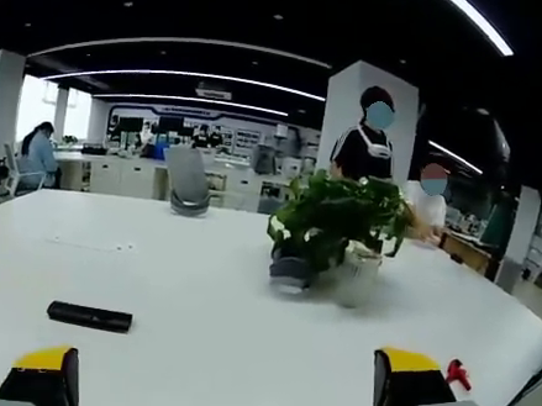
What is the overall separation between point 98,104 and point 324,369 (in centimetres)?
593.0

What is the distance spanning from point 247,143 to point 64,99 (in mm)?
3862

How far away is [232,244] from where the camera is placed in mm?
783

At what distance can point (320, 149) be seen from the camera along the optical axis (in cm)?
351.0

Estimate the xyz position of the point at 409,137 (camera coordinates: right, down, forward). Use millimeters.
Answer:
(1590, -774, 2621)

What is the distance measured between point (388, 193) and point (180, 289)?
21.17 inches

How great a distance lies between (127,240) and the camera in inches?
25.33

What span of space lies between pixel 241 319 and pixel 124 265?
0.971ft

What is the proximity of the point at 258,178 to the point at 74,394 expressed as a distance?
2.730 meters

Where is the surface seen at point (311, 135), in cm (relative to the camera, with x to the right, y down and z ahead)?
(79.6, -129.4, 483.4)

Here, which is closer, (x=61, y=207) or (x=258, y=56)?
(x=61, y=207)

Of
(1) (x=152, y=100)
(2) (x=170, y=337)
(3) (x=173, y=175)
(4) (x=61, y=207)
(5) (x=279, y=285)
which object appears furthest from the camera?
(1) (x=152, y=100)

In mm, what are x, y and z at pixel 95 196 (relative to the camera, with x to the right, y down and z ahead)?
(-790, -50, 998)

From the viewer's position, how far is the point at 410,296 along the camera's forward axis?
66.8 centimetres

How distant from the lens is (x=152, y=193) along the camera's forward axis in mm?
2541

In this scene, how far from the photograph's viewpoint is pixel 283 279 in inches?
22.10

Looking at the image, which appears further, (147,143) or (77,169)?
(147,143)

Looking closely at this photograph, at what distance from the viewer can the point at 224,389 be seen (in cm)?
26.9

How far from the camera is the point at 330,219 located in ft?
1.986

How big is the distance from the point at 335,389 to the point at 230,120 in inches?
190.82

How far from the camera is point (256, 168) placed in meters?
3.237

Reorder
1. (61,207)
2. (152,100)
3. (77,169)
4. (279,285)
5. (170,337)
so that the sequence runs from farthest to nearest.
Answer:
(152,100) → (77,169) → (61,207) → (279,285) → (170,337)

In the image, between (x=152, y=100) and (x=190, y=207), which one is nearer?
(x=190, y=207)
